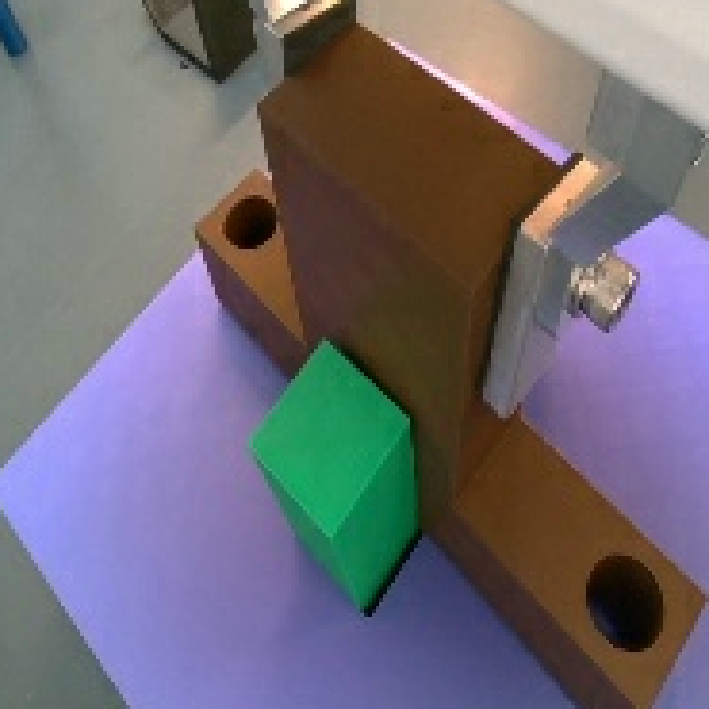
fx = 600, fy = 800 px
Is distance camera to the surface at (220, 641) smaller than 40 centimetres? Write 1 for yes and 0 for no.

1

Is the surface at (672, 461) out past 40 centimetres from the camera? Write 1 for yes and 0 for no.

0

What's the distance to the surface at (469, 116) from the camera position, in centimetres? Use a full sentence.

In camera coordinates, the surface at (469, 116) has a depth of 13.5 centimetres.

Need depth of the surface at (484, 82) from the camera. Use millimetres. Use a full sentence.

The surface at (484, 82) has a depth from the camera of 359 millimetres.

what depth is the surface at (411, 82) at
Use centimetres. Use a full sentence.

The surface at (411, 82) has a depth from the camera of 14.2 centimetres.

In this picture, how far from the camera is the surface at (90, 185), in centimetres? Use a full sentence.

The range from the camera to the surface at (90, 185) is 36.0 centimetres.

